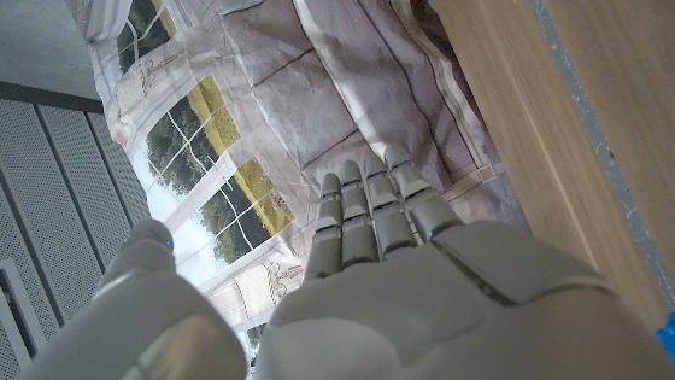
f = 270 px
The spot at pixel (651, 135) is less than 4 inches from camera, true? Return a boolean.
False

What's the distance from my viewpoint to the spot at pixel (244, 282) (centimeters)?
Estimated at 65.8 centimeters.

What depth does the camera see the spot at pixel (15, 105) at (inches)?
Looks like 46.9 inches.

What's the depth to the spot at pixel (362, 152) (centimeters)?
Depth: 56.0 centimeters.

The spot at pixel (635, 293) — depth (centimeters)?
I'd estimate 26.1 centimeters.

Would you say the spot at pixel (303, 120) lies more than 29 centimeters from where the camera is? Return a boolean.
True

